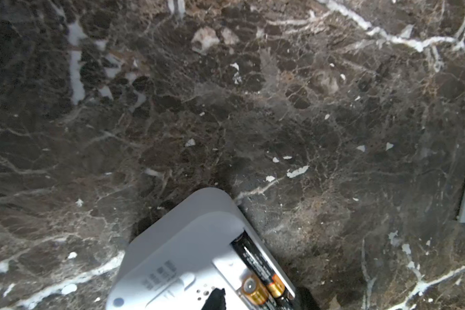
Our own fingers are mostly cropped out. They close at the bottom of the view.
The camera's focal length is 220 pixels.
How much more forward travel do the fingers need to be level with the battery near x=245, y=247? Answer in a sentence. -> The battery near x=245, y=247 is 2.4 centimeters ahead.
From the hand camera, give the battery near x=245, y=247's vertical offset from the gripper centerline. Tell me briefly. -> 0.3 centimeters up in the wrist view.
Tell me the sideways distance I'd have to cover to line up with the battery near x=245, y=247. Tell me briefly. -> 0.5 centimeters to the left.
